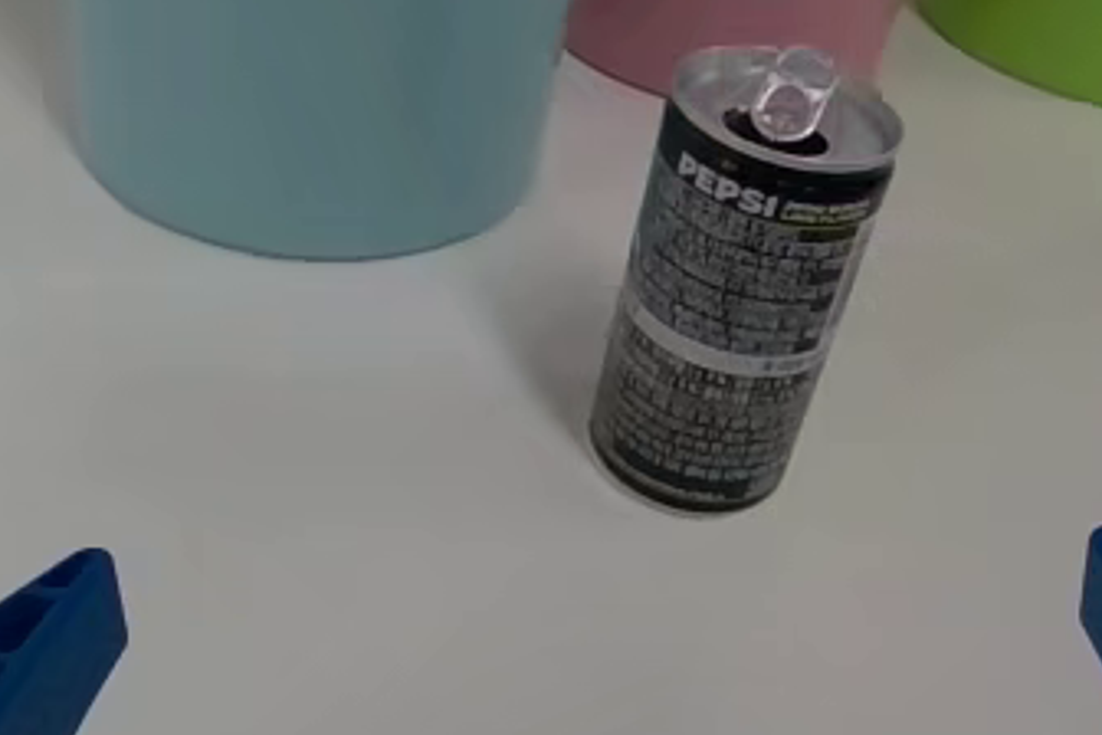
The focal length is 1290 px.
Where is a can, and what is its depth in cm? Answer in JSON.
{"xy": [746, 280], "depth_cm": 28.0}
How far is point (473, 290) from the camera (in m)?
0.383
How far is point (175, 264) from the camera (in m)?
0.366
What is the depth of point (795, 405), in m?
0.308
